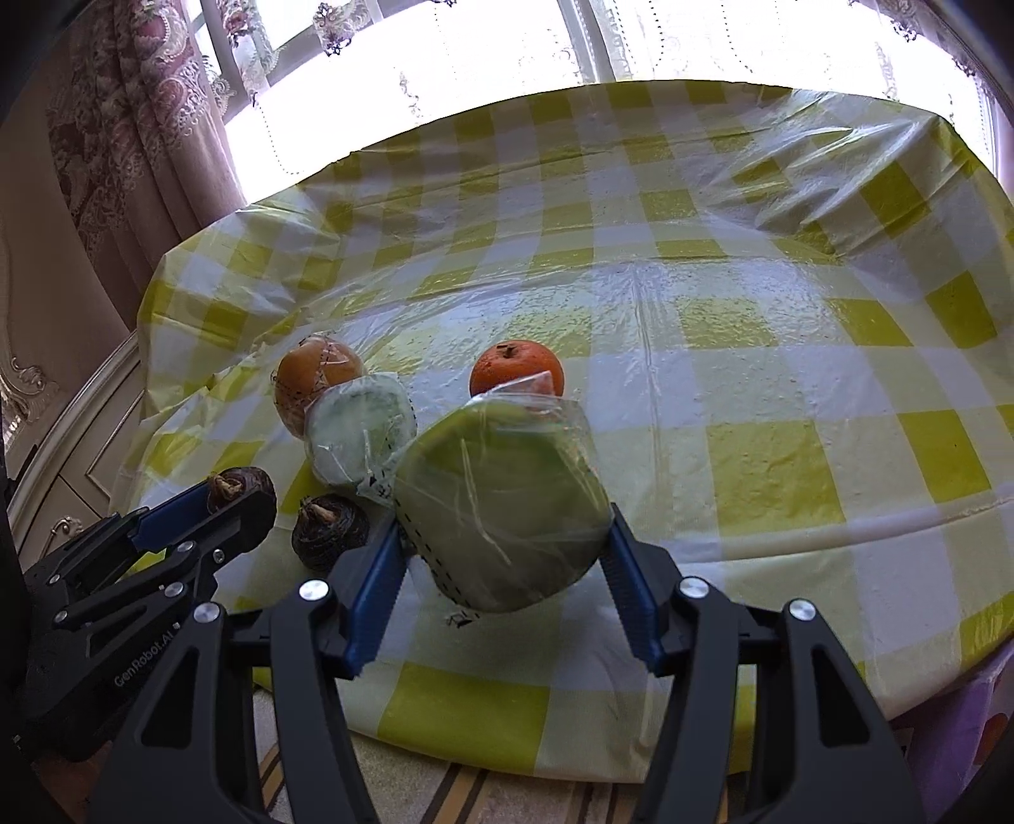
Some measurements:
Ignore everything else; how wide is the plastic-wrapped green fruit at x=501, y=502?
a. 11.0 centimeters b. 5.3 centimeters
b
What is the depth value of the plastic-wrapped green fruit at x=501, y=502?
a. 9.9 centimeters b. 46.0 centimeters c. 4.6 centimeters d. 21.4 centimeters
a
